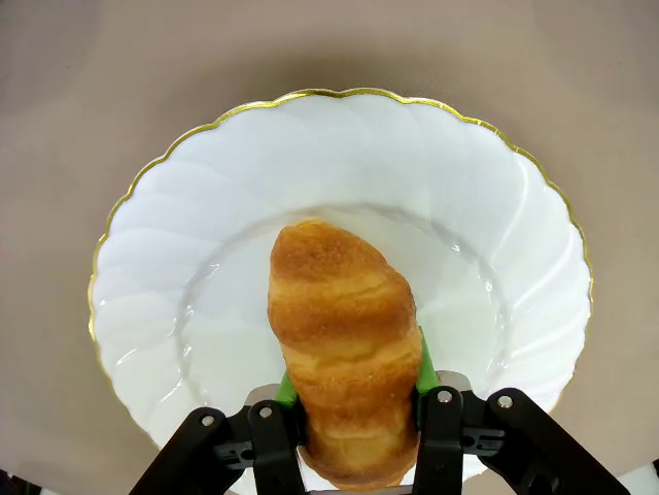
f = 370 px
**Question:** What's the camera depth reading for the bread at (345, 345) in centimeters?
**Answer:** 10.6 centimeters

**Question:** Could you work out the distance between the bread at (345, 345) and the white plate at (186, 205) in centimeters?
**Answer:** 7.0 centimeters

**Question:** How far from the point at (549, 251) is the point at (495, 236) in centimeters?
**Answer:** 2.5 centimeters

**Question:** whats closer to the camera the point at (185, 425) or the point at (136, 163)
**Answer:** The point at (185, 425)

